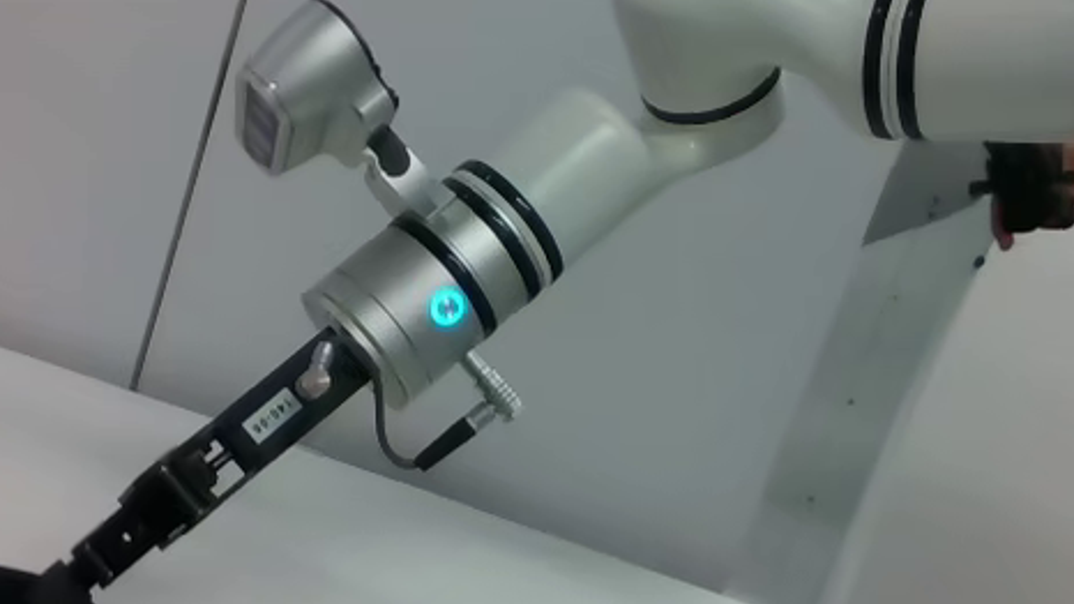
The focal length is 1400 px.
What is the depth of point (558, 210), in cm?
54.3
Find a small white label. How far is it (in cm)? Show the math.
Location: (280, 409)
Endpoints: (249, 435), (294, 396)
Size in pixels = sqrt((294 - 249)**2 + (435 - 396)**2) = 60 px
True size ~ 2.2 cm
Depth = focal length * true size / size in pixels = 1400 * 2.2 / 60 = 51.3 cm
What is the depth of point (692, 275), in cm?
81.3
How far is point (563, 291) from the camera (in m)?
0.817
